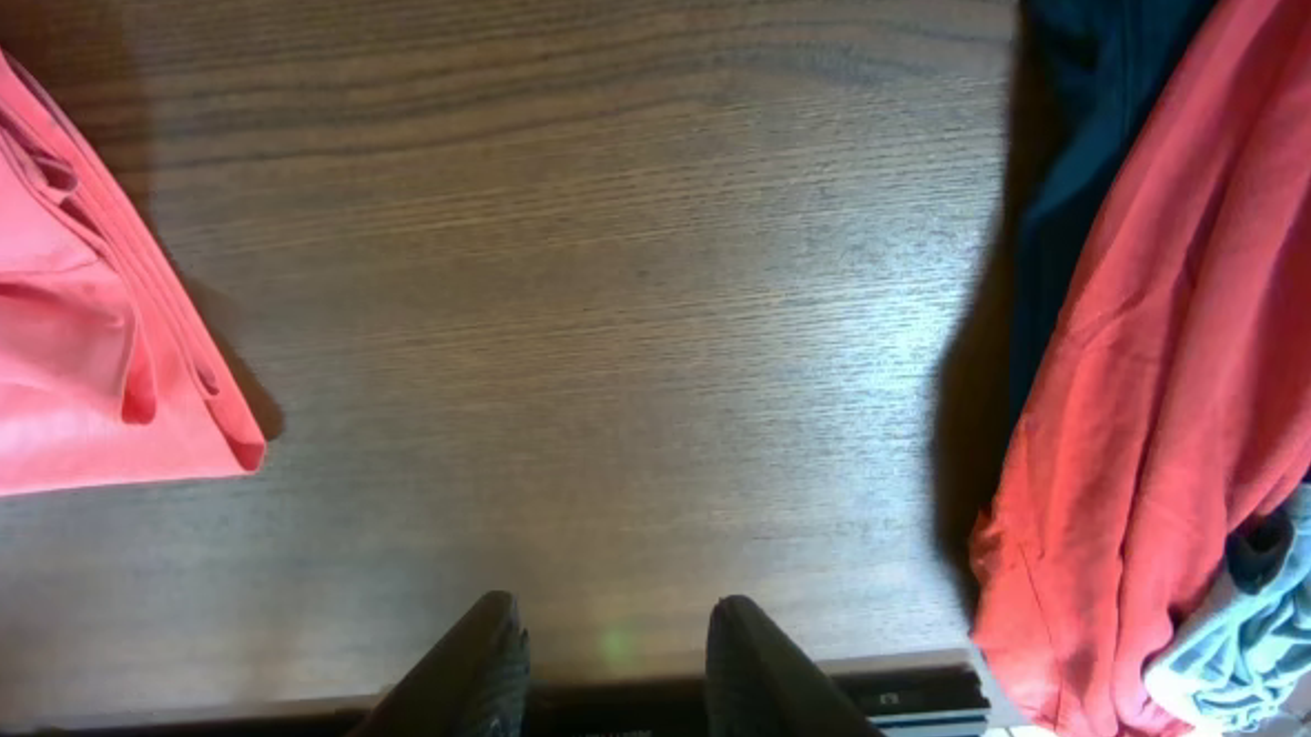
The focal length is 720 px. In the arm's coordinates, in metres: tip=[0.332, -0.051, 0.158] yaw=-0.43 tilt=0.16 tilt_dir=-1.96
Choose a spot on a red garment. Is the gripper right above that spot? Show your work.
Red garment: pixel (74, 391)
Going straight down, the gripper lands at: (612, 187)
Gap right in the picture ≈ -0.197 m
Gap up in the picture ≈ -0.071 m
Picture right, in the arm's axes = (cos(yaw), sin(yaw)) = (cos(-0.43), sin(-0.43)) = (0.909, -0.417)
Picture up, in the arm's axes = (-sin(yaw), cos(yaw)) = (0.417, 0.909)
Move = gap right × picture right + gap up × picture up = -0.197 × (0.909, -0.417) + (-0.071) × (0.417, 0.909) = (-0.209, 0.018) m
Target = tip + move = (0.332, -0.051) + (-0.209, 0.018) = (0.123, -0.033) m
Distance to move = √((-0.209)² + 0.018²) = 0.210 m
Lined up (within 0.02 m)? 0.210 ≥ 0.02, so no
